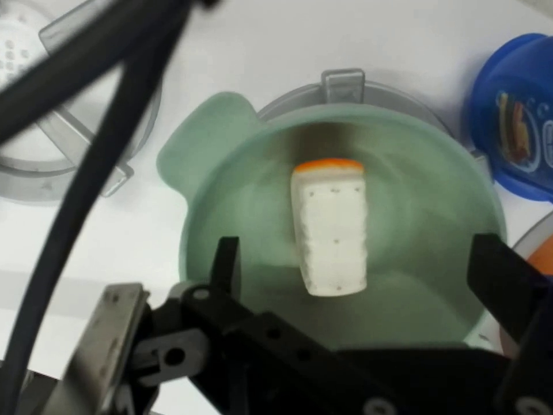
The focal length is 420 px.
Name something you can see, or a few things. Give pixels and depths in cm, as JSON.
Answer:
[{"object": "green bowl", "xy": [420, 184], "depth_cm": 17.2}]

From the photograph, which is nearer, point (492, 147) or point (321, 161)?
point (321, 161)

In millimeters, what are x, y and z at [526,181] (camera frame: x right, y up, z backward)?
(110, 11, -185)

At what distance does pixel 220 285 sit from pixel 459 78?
6.16 inches

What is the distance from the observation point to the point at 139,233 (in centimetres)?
23.1

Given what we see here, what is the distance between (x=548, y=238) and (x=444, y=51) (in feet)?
0.39

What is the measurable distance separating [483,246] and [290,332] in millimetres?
87

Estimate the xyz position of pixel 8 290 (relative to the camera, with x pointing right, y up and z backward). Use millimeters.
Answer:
(-152, -47, -241)

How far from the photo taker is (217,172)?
0.14 meters

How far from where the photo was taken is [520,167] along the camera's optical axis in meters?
0.18

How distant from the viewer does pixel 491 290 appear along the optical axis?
137 mm

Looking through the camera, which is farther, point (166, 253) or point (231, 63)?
point (166, 253)

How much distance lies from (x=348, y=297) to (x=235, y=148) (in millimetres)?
97

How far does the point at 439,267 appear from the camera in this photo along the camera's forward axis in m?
0.18

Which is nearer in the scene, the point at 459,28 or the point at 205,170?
the point at 205,170

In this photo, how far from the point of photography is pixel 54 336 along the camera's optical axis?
251 millimetres

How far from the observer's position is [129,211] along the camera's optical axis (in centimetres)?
22.7

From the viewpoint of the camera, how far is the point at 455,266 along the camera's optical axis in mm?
174
